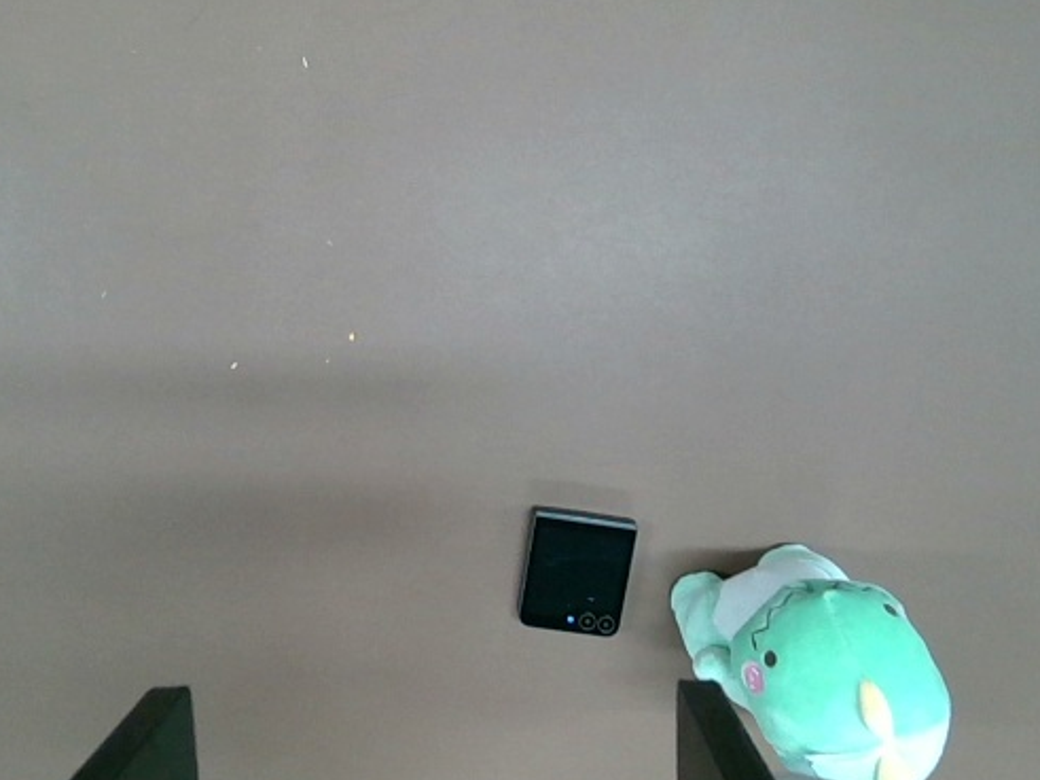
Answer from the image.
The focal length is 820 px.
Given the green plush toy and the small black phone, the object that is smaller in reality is the small black phone.
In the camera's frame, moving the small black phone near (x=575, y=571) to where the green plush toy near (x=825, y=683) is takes 4 inches right, 1 inch down and 6 inches back.
